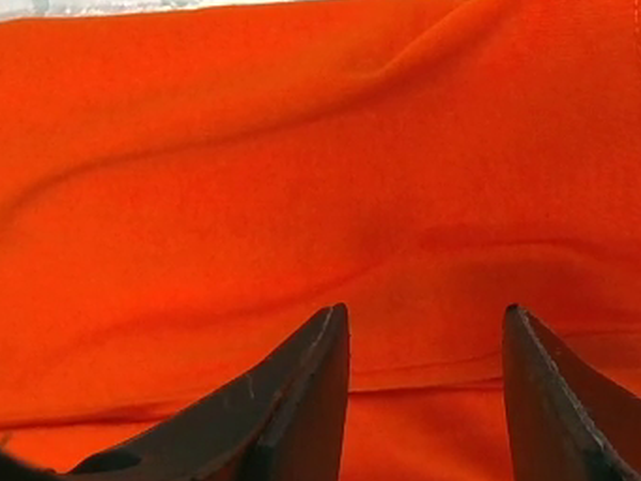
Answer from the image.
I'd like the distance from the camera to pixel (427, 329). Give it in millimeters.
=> Roughly 194 millimeters from the viewpoint.
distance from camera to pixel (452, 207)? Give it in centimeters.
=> It's 19.0 centimeters away.
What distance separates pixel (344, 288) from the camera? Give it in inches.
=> Maybe 8.0 inches.
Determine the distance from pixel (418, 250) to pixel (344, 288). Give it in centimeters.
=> Just about 2.4 centimeters.
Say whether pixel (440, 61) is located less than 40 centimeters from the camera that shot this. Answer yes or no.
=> yes
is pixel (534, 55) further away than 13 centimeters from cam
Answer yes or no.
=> yes
